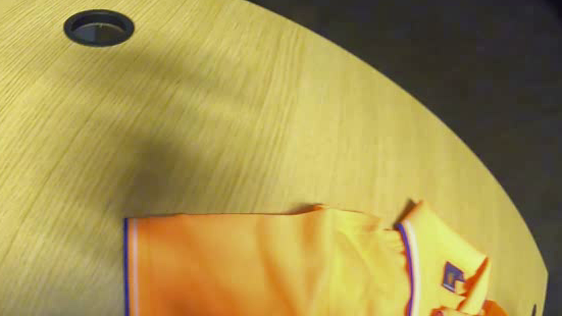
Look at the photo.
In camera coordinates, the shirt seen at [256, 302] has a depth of 16.5 cm.
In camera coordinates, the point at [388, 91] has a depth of 37.2 cm.
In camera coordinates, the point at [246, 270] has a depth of 17.1 cm.
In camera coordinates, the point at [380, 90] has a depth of 36.3 cm.
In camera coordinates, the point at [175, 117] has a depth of 20.8 cm.
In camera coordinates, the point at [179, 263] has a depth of 15.7 cm.
